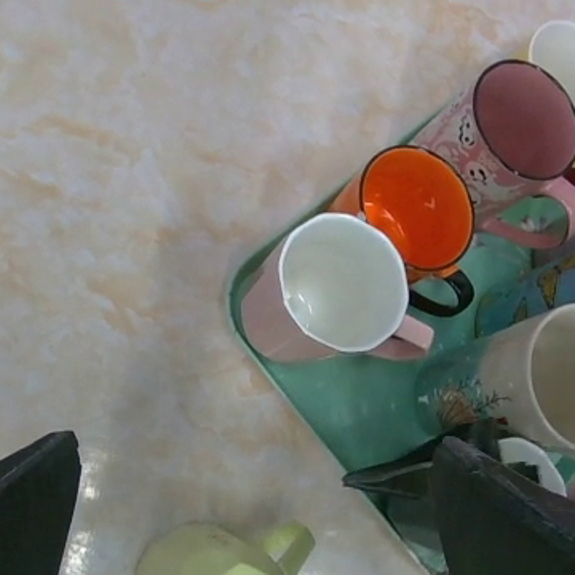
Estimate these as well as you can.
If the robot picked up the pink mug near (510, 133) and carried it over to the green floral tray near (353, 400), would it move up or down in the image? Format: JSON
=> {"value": "down"}
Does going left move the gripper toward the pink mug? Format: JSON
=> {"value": false}
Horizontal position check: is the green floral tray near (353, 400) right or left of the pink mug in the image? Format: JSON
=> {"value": "left"}
